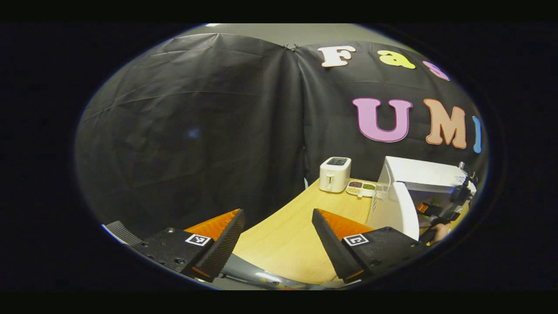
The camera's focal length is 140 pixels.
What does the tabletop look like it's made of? Light wood
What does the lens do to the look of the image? Round fisheye view with black edges
So how far away from us is the spot at pixel (233, 65) in this picture in inches? 17.9
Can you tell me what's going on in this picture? A two-fingered gripper is held over a light-coloured table with a small white appliance and a larger white box-like object on it, in front of dark curtains decorated with colourful letters.
the depth at the pale wooden table near (287, 235) in inches? 14.9
What is the Euclidean distance between the spot at pixel (336, 197) and the pale wooden table near (287, 235) in inches? 12.5
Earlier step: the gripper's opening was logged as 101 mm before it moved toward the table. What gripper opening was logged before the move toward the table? 101 mm
